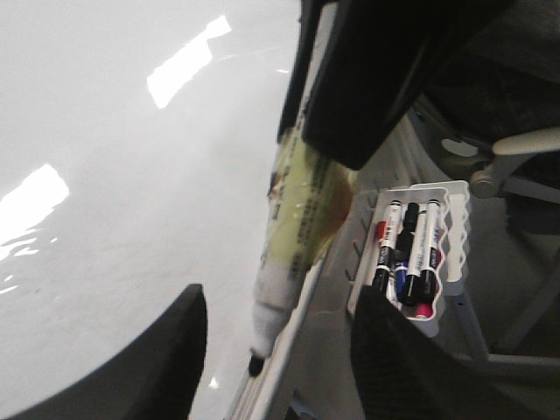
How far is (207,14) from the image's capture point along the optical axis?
429mm

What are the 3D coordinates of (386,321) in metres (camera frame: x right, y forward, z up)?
(0.022, 0.092, -0.027)

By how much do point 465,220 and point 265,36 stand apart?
1.194 ft

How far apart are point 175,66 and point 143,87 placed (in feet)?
0.138

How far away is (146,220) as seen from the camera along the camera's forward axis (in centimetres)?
26.8

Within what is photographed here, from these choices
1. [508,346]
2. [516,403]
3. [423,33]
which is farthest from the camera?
[508,346]

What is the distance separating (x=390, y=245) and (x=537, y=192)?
15.23 inches

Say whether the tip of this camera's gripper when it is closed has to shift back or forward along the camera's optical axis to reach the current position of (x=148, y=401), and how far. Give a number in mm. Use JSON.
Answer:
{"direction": "back", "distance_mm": 48}

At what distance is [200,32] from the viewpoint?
406 millimetres

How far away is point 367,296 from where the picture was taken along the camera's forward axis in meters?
0.105

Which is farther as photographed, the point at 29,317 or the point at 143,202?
the point at 143,202

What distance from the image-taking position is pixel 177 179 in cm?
29.5

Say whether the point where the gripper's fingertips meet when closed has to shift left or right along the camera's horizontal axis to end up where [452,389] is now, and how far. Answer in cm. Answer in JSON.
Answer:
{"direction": "right", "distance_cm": 2.8}

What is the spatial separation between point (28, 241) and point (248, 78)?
0.235 metres

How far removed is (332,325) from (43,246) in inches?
10.50

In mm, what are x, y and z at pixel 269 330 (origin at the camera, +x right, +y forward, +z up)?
(-4, 146, -46)

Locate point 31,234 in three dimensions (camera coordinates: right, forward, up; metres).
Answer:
(-0.135, 0.236, -0.023)

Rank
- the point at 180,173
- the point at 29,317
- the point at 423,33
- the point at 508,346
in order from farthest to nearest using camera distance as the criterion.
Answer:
the point at 508,346 → the point at 180,173 → the point at 29,317 → the point at 423,33

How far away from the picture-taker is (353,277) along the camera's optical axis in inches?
18.13

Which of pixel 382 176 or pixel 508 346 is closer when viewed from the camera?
pixel 382 176

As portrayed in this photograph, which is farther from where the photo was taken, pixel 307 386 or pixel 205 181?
pixel 307 386

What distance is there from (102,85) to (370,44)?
0.254 meters

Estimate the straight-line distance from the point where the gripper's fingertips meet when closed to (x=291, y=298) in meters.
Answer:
0.030

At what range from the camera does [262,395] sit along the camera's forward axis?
231 millimetres

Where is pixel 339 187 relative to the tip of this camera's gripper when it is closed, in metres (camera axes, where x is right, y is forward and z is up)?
(0.020, 0.028, 0.035)

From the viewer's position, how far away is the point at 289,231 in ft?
0.474

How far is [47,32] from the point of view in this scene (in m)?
0.329
